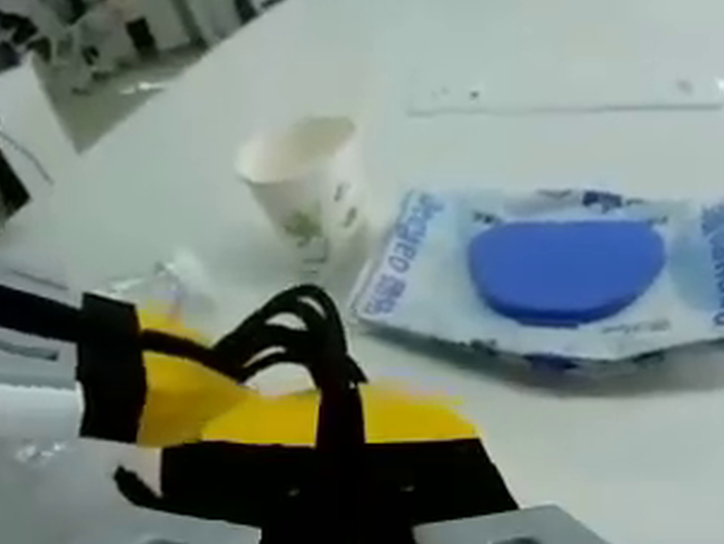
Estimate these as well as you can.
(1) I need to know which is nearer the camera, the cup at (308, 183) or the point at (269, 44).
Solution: Comparing the cup at (308, 183) and the point at (269, 44), the smaller distance from the camera belongs to the cup at (308, 183).
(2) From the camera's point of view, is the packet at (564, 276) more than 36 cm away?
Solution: No.
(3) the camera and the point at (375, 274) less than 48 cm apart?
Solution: Yes.
